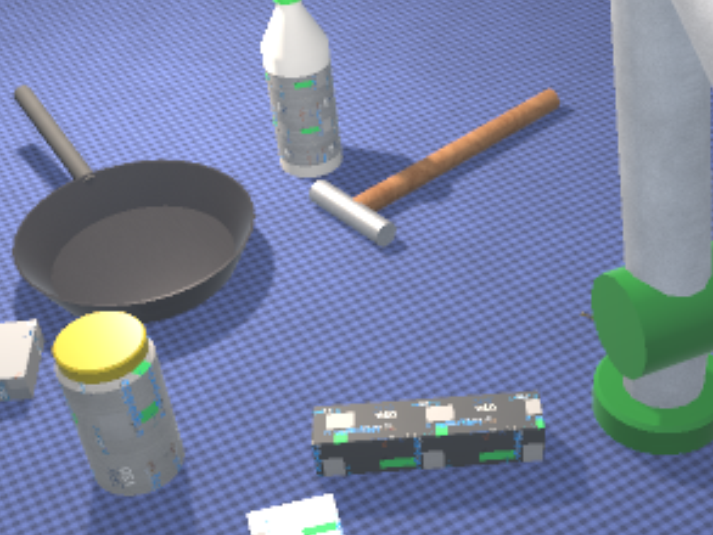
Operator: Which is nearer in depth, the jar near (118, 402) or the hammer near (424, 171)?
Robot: the jar
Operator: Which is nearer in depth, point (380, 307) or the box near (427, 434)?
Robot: the box near (427, 434)
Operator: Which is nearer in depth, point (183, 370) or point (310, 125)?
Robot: point (183, 370)
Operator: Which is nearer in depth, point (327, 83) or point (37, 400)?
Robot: point (37, 400)
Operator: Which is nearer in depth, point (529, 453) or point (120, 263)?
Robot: point (529, 453)
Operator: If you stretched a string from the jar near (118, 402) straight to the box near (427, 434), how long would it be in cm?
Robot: 24.7 cm
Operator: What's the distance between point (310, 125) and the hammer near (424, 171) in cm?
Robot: 13.1 cm
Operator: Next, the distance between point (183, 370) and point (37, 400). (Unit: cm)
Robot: 13.3 cm
